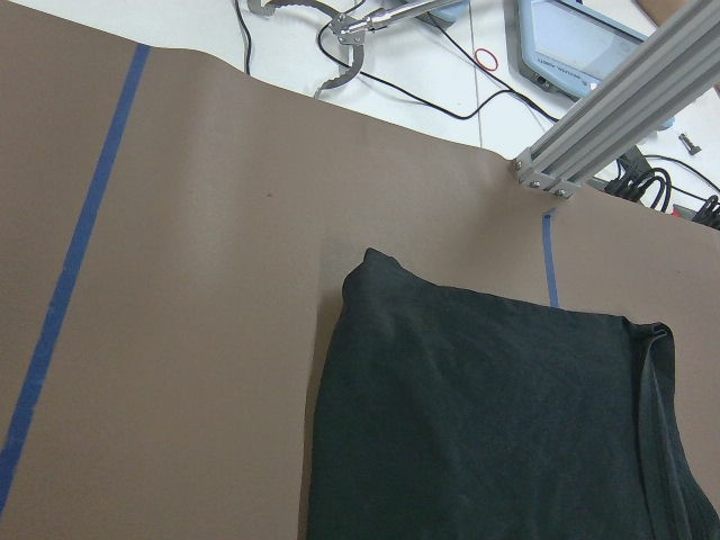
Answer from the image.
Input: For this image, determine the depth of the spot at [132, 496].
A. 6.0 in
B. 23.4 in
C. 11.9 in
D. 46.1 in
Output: C
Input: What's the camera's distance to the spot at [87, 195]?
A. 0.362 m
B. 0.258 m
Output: A
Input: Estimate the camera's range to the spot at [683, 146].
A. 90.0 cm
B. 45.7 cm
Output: A
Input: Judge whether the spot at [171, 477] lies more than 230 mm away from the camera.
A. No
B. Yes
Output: B
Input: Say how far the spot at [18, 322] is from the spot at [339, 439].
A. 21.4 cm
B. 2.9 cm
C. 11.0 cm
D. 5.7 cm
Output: A
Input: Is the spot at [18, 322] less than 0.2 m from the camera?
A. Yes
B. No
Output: B
